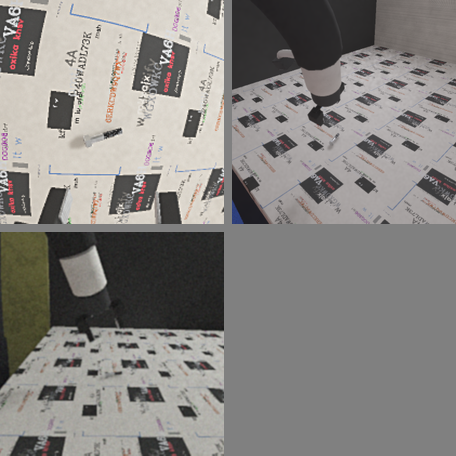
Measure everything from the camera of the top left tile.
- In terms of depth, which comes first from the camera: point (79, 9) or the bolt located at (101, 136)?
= point (79, 9)
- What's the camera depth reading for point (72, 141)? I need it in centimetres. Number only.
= 21.3
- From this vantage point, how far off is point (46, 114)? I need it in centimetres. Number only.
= 19.8
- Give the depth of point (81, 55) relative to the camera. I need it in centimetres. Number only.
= 19.5
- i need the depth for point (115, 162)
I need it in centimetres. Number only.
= 23.5
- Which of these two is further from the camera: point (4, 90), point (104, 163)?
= point (104, 163)
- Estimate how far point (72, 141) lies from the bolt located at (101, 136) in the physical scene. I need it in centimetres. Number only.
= 3.1
